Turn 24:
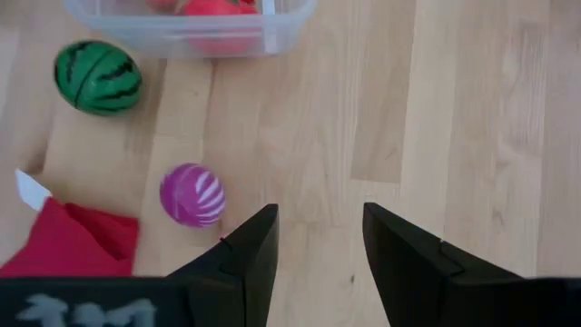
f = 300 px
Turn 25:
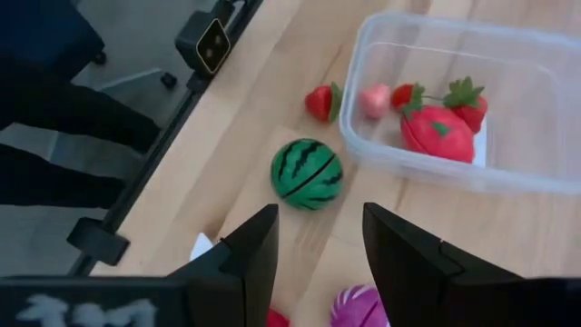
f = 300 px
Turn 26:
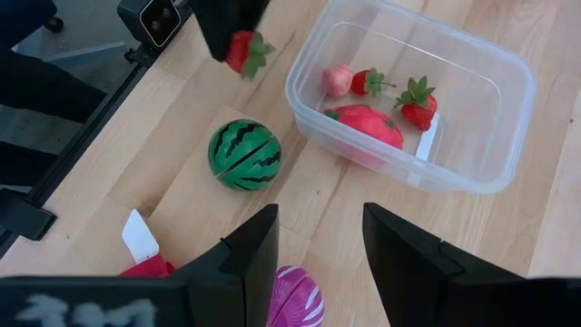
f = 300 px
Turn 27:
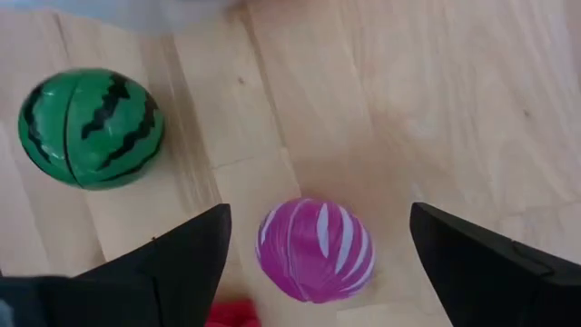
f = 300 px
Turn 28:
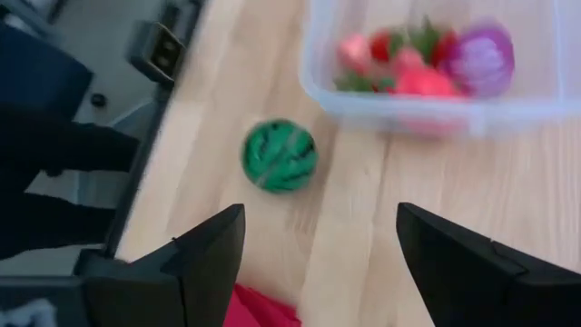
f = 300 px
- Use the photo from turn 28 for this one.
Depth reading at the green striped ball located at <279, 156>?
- 21.3 cm
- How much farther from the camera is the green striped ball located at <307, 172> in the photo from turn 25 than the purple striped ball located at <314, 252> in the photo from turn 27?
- 10.9 cm
